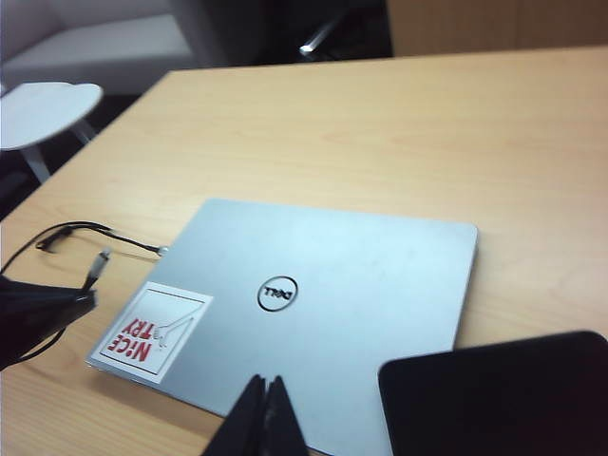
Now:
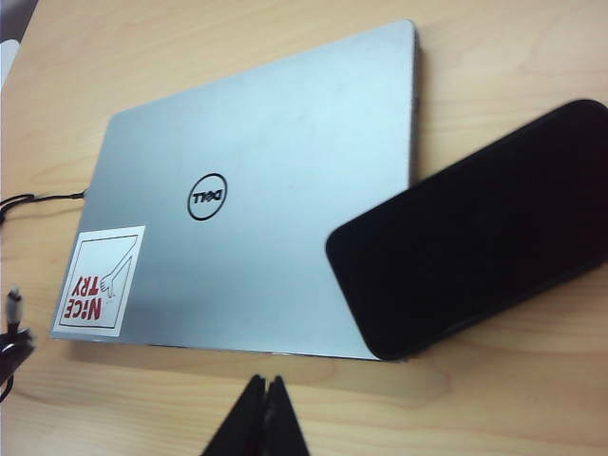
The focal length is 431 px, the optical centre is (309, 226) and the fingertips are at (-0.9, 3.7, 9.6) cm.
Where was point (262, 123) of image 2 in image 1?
[340, 254]
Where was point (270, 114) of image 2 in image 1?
[349, 250]
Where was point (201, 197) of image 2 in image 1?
[272, 291]
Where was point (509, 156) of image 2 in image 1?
[534, 354]
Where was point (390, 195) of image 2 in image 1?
[438, 350]
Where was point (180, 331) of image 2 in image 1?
[221, 398]
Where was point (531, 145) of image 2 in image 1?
[551, 352]
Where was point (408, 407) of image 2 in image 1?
out of view
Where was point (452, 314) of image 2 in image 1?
out of view
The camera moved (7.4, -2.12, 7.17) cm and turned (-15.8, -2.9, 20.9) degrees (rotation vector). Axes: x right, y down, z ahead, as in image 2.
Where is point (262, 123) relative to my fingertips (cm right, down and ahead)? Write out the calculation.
Same point in image 1: (340, 254)
Lens distortion: small
With the camera's turn undone = (340, 254) rotated by (15.8, 2.9, -20.9) degrees = (349, 119)
Parallax in x = 349 − 262 = 87 px
Pixels from centre = 349 − 309 = 40 px
Depth = (focal length × move right − pixels from centre × move ahead) / parallax = (431 × 7.4 − 40 × 7.17) / 87 = (3189.4 − 286.8) / 87 = 2902.6 / 87 = 33.4 cm
Right of the camera = (x − centre x) × depth / focal length = (262 − 309) × 33.4 / 431 = -3.6 cm
Down from the camera = (y − centre y) × depth / focal length = (123 − 226) × 33.4 / 431 = -8.0 cm
Offset = (right, down, depth) − fingertips = (-3.6, -8.0, 33.4) − (-0.9, 3.7, 9.6) = (-2.7, -11.7, 23.8) cm
Between the fingers? no
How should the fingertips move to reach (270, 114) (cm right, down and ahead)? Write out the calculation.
Same point in image 1: (349, 250)
Lens distortion: small
With the camera's turn undone = (349, 250) rotated by (15.8, 2.9, -20.9) degrees = (356, 111)
Parallax in x = 356 − 270 = 86 px
Pixels from centre = 356 − 309 = 47 px
Depth = (focal length × move right − pixels from centre × move ahead) / parallax = (431 × 7.4 − 47 × 7.17) / 86 = (3189.4 − 336.99) / 86 = 2852.41 / 86 = 33.2 cm
Right of the camera = (x − centre x) × depth / focal length = (270 − 309) × 33.2 / 431 = -3.0 cm
Down from the camera = (y − centre y) × depth / focal length = (114 − 226) × 33.2 / 431 = -8.6 cm
Offset = (right, down, depth) − fingertips = (-3.0, -8.6, 33.2) − (-0.9, 3.7, 9.6) = (-2.1, -12.3, 23.6) cm
Between the fingers? no
